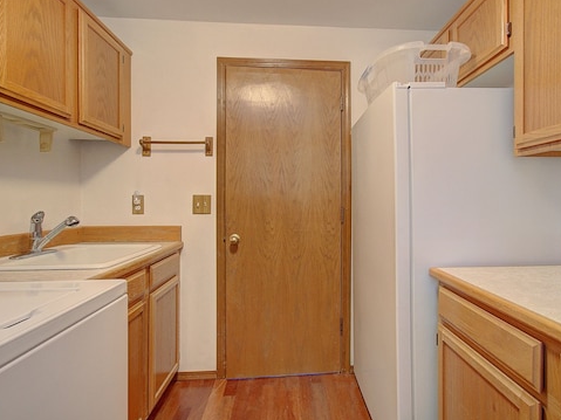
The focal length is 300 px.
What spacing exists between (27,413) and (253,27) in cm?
213

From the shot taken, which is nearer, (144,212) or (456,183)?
(456,183)

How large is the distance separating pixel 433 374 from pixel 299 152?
55.8 inches

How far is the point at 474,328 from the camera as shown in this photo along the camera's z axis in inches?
33.6

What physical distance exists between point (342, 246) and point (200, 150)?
1145mm

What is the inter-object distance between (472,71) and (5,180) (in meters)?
2.31

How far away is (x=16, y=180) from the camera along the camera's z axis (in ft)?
5.38

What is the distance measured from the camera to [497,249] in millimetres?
1091

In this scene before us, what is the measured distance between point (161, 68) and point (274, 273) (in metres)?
1.55

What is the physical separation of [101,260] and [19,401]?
111 centimetres

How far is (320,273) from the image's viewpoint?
78.3 inches

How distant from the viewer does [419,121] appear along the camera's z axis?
109 centimetres

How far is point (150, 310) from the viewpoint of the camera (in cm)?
159

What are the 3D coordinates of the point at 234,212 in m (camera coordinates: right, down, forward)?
(-0.29, 0.01, 2.01)

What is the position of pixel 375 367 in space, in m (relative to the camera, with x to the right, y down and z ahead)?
(0.47, 0.77, 1.43)

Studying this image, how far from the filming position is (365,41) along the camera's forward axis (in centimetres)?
196

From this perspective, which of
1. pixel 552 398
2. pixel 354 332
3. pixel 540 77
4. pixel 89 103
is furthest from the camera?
pixel 354 332

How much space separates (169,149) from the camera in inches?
80.0

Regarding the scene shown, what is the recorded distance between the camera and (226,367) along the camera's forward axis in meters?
2.03

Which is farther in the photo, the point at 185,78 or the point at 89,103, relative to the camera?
the point at 185,78

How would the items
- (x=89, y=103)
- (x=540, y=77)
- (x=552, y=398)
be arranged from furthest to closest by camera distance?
(x=89, y=103) > (x=540, y=77) > (x=552, y=398)

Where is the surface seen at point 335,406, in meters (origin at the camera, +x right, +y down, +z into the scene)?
(0.32, 1.11, 1.69)
